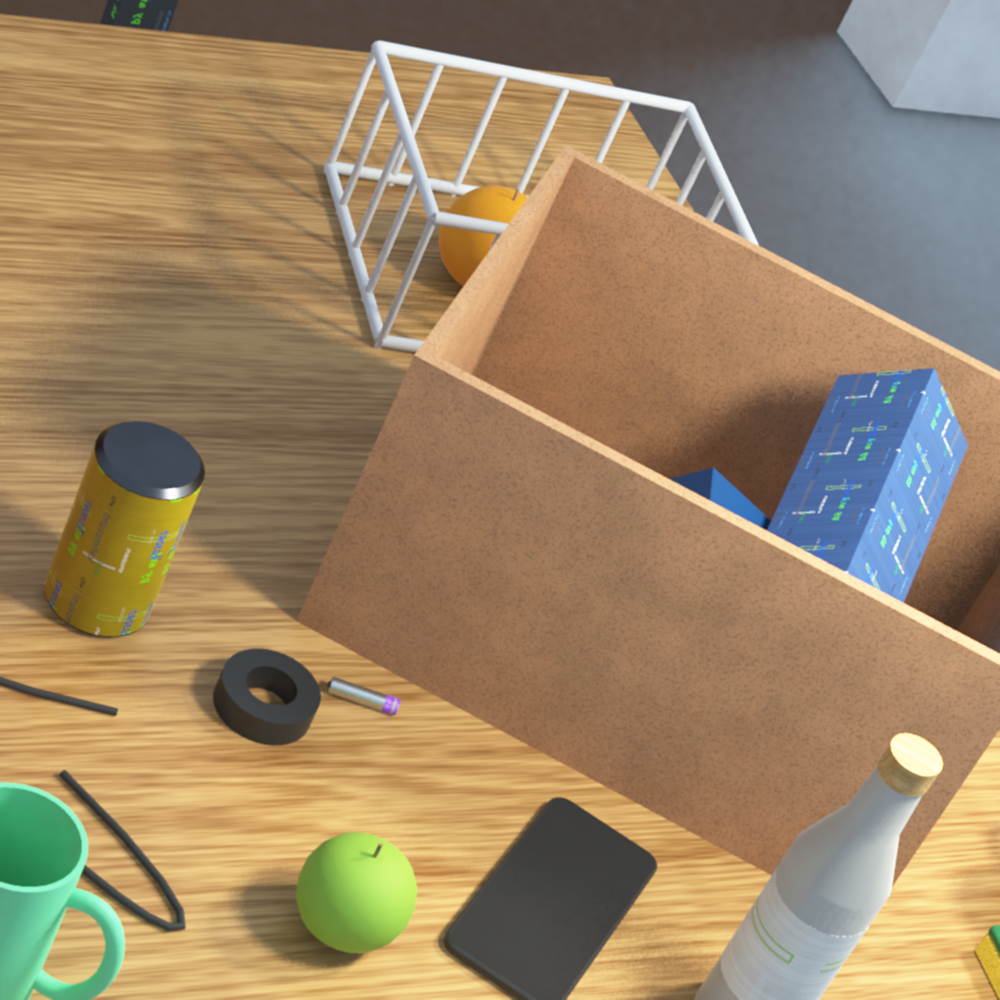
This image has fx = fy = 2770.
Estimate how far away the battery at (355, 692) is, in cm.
170.8
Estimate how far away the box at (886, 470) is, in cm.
175.2
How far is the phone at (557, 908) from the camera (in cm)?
160.4
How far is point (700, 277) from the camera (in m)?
1.85
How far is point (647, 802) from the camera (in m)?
1.71
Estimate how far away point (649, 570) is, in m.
1.62
